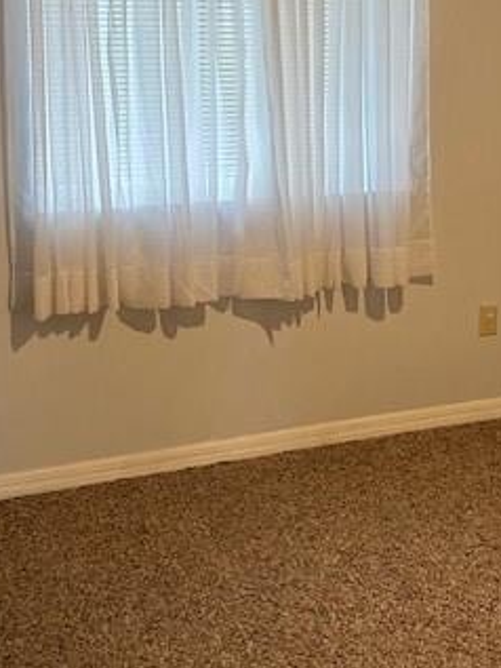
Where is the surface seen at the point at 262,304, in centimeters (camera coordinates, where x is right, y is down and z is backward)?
(4, -9, -308)

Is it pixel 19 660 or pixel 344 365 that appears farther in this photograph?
pixel 344 365

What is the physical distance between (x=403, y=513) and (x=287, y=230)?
86 cm

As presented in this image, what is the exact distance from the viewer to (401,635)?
2328 millimetres

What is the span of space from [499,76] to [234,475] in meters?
1.49

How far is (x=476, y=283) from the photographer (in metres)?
3.30

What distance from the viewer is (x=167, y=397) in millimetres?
3084

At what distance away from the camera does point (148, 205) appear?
2791 mm

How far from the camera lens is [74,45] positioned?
2593mm

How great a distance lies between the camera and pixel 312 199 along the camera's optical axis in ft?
9.62

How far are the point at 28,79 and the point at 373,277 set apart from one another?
118cm

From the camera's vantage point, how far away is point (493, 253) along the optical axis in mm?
3287

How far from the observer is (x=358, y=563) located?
261cm

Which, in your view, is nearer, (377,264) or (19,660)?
(19,660)

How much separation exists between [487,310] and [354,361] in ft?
1.63

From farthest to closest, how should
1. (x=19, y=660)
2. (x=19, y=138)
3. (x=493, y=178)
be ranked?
(x=493, y=178), (x=19, y=138), (x=19, y=660)

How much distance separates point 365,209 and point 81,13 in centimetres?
101

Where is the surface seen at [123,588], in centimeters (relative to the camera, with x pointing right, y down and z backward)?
(-30, 61, -252)

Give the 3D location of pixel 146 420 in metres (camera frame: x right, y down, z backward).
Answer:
(-0.31, 0.25, -3.08)

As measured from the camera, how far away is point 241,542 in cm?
272

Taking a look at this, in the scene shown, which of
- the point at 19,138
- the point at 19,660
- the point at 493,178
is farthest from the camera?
the point at 493,178

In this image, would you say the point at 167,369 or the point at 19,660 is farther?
the point at 167,369

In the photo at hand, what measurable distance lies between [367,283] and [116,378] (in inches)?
31.8
